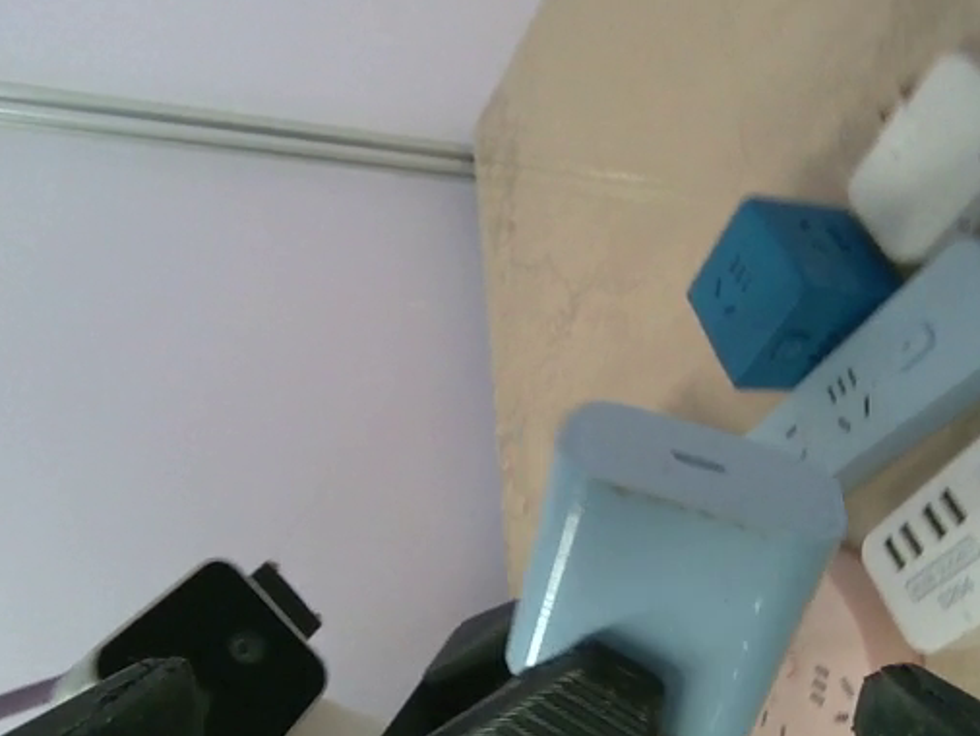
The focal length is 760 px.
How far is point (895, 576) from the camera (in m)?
0.280
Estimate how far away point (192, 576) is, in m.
0.171
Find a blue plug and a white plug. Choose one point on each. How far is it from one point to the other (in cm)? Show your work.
Blue plug: pixel (796, 274), depth: about 28.9 cm
White plug: pixel (963, 142), depth: about 26.8 cm
Difference in the image plane: about 6.8 cm
Depth difference = 28.9 - 26.8 = 2.1 cm
Distance = sqrt(difference in the image plane^2 + depth difference^2) = sqrt(6.8^2 + 2.1^2) = 7.1 cm
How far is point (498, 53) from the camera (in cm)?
71.2
